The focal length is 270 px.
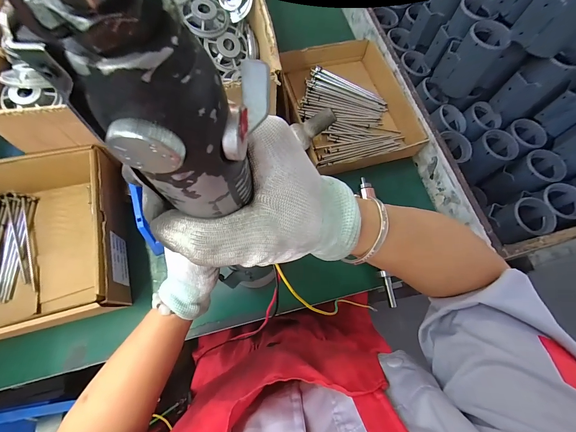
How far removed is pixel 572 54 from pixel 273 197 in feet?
2.576

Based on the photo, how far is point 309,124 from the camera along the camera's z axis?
0.483 meters

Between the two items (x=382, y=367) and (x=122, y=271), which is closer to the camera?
(x=382, y=367)

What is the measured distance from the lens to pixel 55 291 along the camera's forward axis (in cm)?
45.8

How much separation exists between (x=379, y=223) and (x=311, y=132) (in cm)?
33.5

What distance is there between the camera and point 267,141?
0.425 feet

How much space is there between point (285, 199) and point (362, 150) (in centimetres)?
47.1

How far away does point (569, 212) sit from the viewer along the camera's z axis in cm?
57.8

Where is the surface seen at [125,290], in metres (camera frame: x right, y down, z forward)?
(-0.261, 0.120, 0.439)

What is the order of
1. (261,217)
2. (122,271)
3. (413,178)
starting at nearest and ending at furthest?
(261,217)
(122,271)
(413,178)

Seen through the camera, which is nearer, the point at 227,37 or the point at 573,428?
the point at 573,428

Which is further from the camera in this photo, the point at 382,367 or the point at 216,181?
the point at 382,367

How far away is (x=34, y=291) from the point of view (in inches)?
17.11

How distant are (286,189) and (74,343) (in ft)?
1.631

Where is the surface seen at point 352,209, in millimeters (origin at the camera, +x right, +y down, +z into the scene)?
(40, -4, 169)

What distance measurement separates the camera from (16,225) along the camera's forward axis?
0.472 metres

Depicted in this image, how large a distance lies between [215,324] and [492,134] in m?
0.712

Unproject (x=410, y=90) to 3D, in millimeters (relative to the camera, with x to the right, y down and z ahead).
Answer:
(257, -265, 577)

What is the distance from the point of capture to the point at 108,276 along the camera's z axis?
1.286ft

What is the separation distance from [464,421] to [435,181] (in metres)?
0.473

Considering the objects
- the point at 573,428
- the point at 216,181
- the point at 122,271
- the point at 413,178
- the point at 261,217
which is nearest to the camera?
the point at 216,181

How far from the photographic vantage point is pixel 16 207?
48.4 centimetres

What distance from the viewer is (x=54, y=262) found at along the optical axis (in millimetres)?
476
